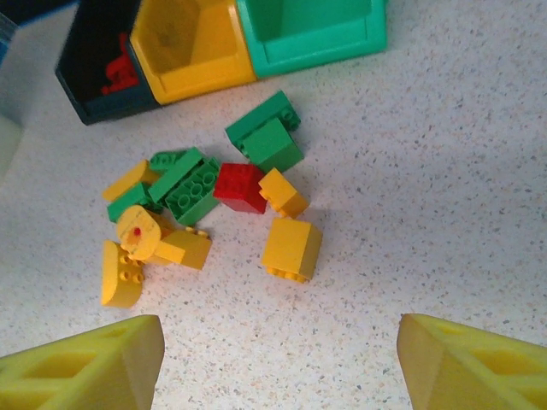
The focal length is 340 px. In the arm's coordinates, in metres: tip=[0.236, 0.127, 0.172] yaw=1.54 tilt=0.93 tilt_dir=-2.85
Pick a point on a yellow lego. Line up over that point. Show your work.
Yellow lego: at (292, 248)
Going straight down, the gripper lands at: (372, 343)
Offset right in the picture: about -0.044 m
Offset up in the picture: about 0.066 m
Picture right, in the arm's axes = (cos(yaw), sin(yaw)) = (cos(1.54), sin(1.54)) = (0.031, 1.000)
Picture up, in the arm's axes = (-sin(yaw), cos(yaw)) = (-1.000, 0.031)
Move = offset right * picture right + offset up * picture up = -0.044 * (0.031, 1.000) + 0.066 * (-1.000, 0.031) = (-0.067, -0.042) m
New position = tip + move = (0.236, 0.127) + (-0.067, -0.042) = (0.169, 0.085) m
Distance to move = sqrt((-0.067)^2 + (-0.042)^2) = 0.079 m
Already lined up (within 0.02 m)? 0.079 >= 0.02, so no
